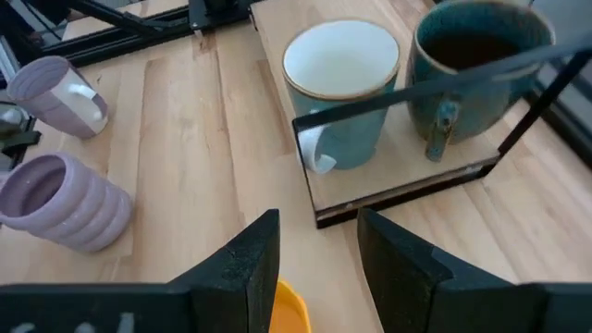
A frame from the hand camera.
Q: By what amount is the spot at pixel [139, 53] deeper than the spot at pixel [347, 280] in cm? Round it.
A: about 27 cm
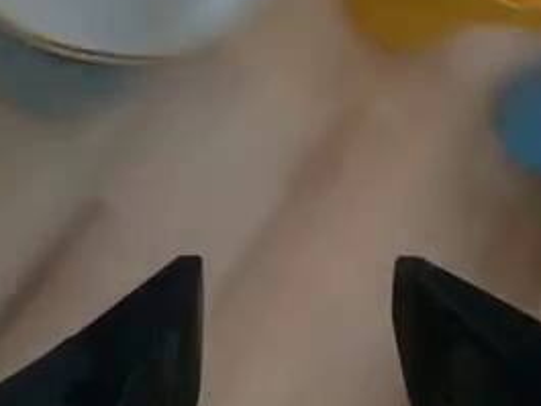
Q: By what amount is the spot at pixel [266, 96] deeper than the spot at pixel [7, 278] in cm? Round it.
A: about 10 cm
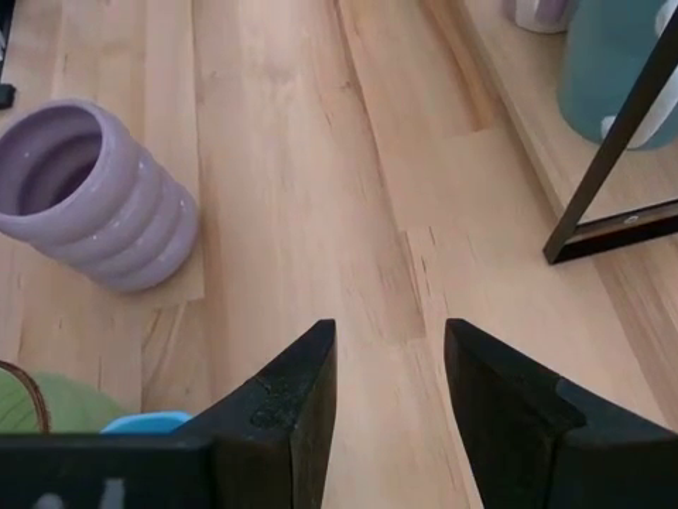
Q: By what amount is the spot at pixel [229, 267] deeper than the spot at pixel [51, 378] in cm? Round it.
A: about 11 cm
